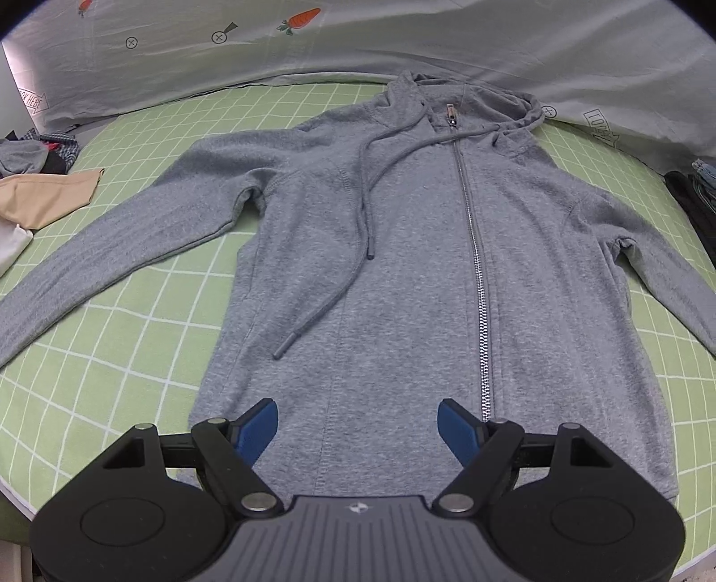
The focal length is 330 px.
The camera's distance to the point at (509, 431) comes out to 89 mm.
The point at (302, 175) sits 273 mm from the camera.
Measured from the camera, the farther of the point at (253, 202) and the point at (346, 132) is the point at (346, 132).
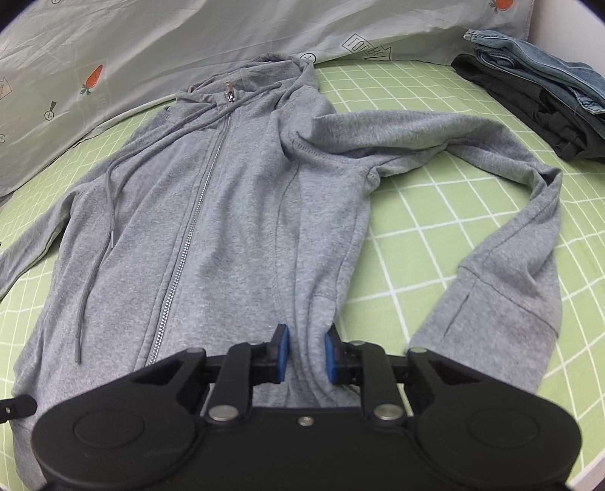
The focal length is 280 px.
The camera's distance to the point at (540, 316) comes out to 125 mm.
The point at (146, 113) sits 430 mm from the camera.
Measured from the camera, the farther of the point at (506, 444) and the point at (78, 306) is the point at (78, 306).
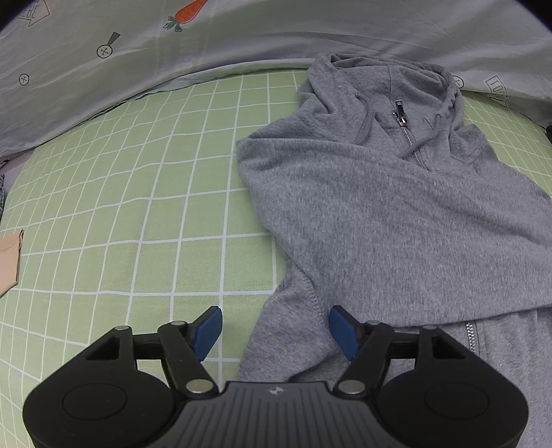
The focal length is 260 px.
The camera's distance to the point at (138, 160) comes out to 249 mm.
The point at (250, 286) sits 178 mm from the camera.
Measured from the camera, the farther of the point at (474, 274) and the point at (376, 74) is the point at (376, 74).
